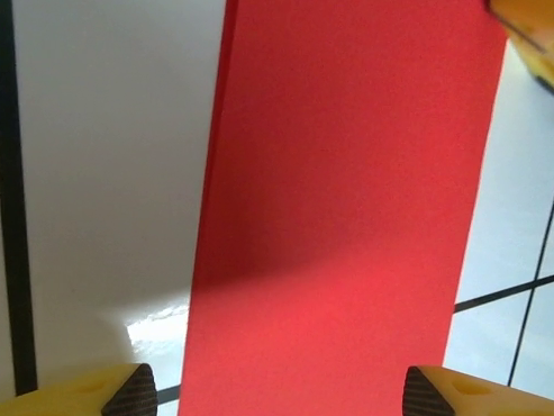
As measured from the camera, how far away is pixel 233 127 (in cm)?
9.8

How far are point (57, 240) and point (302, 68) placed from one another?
0.211ft

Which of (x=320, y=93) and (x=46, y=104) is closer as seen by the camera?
(x=46, y=104)

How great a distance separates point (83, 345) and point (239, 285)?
0.122ft

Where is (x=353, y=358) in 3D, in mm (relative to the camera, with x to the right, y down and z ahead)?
(24, 48, 140)

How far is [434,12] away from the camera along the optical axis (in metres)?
0.123

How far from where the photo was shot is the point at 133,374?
0.272 ft

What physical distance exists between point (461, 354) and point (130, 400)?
0.142 m

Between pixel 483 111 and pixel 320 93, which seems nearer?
pixel 320 93

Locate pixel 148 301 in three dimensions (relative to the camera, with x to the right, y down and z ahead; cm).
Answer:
(-2.8, 2.1, 9.6)

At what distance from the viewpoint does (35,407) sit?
2.79 inches

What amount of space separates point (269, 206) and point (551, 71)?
0.101 meters

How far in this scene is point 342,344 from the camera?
0.135 meters

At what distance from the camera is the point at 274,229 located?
0.362 ft

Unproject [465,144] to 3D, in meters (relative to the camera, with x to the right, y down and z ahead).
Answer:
(0.061, -0.020, 0.145)

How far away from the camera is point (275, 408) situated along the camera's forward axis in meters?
0.126

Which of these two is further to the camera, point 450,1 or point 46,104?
point 450,1

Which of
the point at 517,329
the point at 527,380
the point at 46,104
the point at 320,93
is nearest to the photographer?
the point at 46,104

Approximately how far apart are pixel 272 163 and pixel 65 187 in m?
0.045

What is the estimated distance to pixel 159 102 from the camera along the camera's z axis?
87mm

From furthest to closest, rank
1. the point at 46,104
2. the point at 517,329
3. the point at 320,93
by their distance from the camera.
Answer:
1. the point at 517,329
2. the point at 320,93
3. the point at 46,104

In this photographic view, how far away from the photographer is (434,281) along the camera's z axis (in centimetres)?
15.4

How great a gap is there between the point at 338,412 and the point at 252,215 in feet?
0.259
